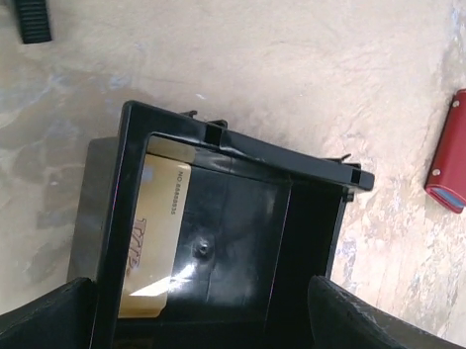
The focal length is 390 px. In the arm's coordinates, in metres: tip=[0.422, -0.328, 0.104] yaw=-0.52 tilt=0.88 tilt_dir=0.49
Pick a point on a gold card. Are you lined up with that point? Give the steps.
Gold card: at (151, 248)
Going straight down, the gripper lands at: (147, 260)
Offset right in the image ≈ 0.001 m
Offset up in the image ≈ 0.006 m
Image right, in the arm's axes = (cos(yaw), sin(yaw)) = (cos(-0.52), sin(-0.52)) = (0.868, -0.497)
Image up, in the arm's axes = (-sin(yaw), cos(yaw)) = (0.497, 0.868)
Move = offset right × image right + offset up × image up = 0.001 × (0.868, -0.497) + 0.006 × (0.497, 0.868) = (0.004, 0.005) m
Goal = tip + move = (0.422, -0.328) + (0.004, 0.005) = (0.426, -0.323) m
Distance to move = √(0.004² + 0.005²) = 0.006 m
Lined up (within 0.02 m)? 0.006 < 0.02, so yes
